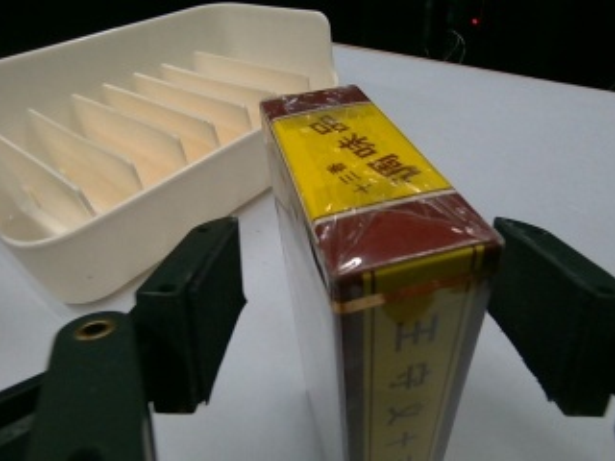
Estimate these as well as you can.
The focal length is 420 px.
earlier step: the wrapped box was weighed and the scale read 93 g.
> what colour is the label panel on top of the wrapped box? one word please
yellow
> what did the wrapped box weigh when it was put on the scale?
it weighed 93 g.
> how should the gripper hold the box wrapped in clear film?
squeeze it gently by its sides so the box doesn't get crushed and the film doesn't tear.
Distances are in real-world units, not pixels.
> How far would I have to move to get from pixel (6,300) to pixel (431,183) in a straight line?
Approx. 249 mm
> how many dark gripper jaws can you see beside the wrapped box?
there are two gripper jaws, with the box between them.
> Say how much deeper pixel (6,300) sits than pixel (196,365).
Approx. 156 mm
